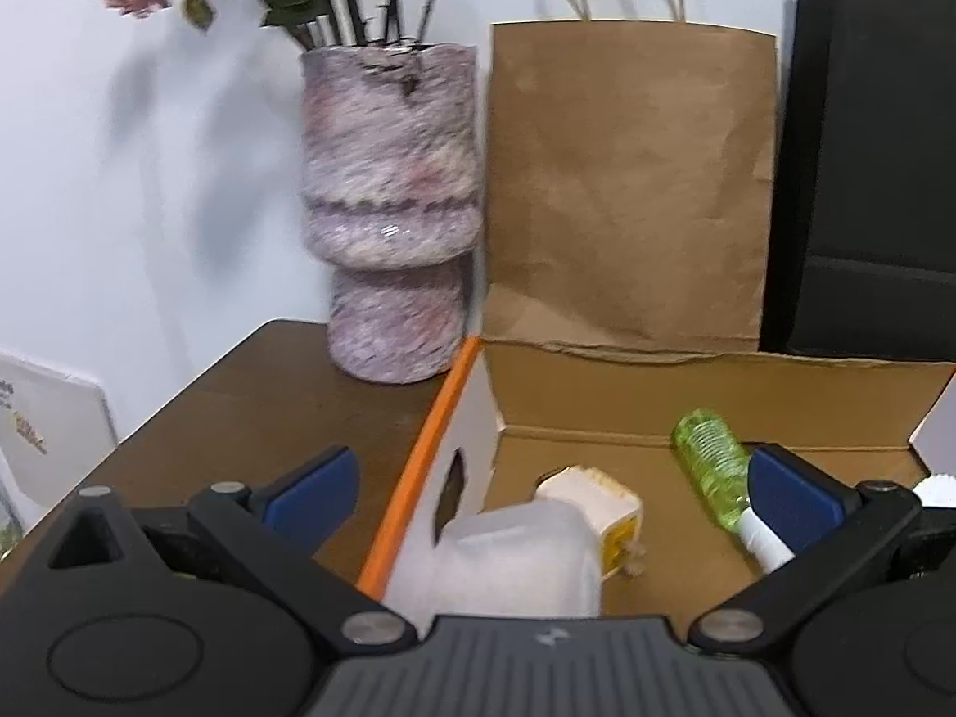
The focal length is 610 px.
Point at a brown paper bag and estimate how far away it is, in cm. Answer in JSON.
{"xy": [629, 205], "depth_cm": 41.4}
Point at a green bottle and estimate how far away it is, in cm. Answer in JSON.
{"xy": [714, 460], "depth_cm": 32.4}
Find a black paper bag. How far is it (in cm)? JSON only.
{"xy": [947, 153], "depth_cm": 32.8}
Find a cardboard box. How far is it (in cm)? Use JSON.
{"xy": [519, 412], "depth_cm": 38.1}
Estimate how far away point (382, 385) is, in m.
0.440
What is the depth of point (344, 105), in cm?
35.4
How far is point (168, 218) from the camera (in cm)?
54.9
